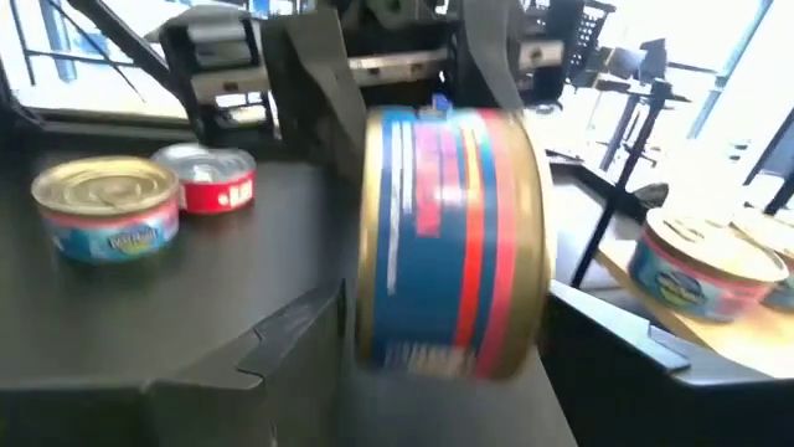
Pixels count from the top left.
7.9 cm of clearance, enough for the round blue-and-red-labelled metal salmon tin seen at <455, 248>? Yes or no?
Yes
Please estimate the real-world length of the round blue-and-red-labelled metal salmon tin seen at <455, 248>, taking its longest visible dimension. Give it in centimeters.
7
